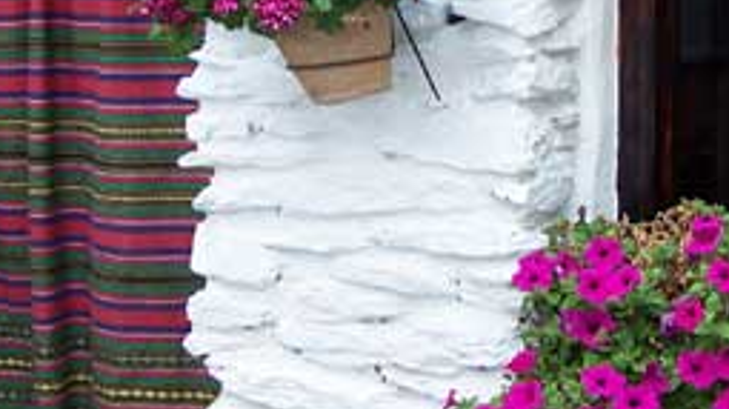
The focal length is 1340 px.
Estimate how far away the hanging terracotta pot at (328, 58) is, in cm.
248.8
